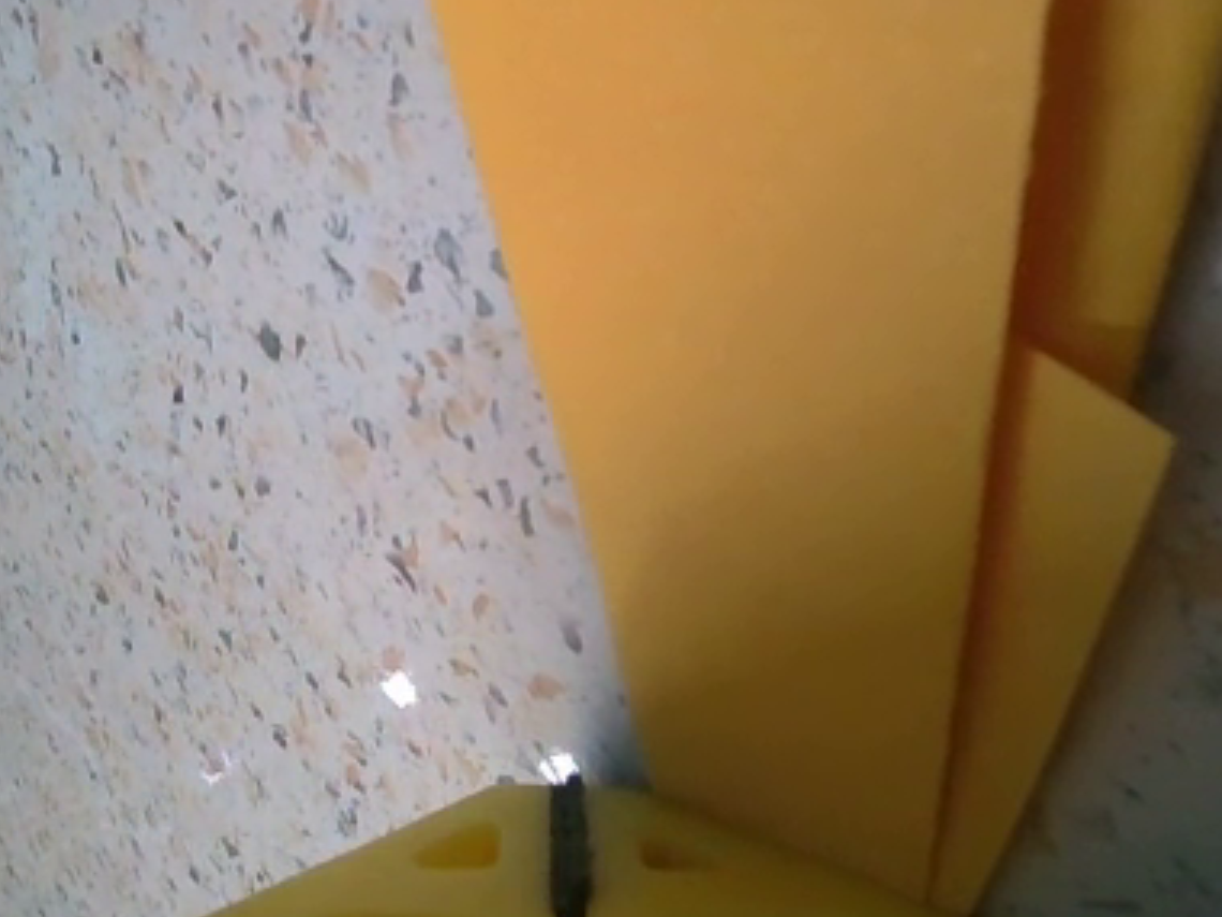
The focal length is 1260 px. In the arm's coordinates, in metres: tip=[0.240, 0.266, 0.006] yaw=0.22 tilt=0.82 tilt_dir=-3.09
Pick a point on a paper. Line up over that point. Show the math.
Paper: at (779, 181)
Going straight down, the gripper lands at: (605, 835)
Gap right in the image ≈ 0.017 m
Gap up in the image ≈ 0.053 m
Image right, in the arm's axes = (cos(yaw), sin(yaw)) = (cos(0.22), sin(0.22)) = (0.976, 0.218)
Image up, in the arm's axes = (-sin(yaw), cos(yaw)) = (-0.218, 0.976)
Move = gap right × image right + gap up × image up = 0.017 × (0.976, 0.218) + 0.053 × (-0.218, 0.976) = (0.005, 0.055) m
Target = tip + move = (0.240, 0.266) + (0.005, 0.055) = (0.245, 0.321) m
Distance to move = √(0.005² + 0.055²) = 0.055 m
Lined up to begin with (within 0.02 m)? 0.055 ≥ 0.02, so no
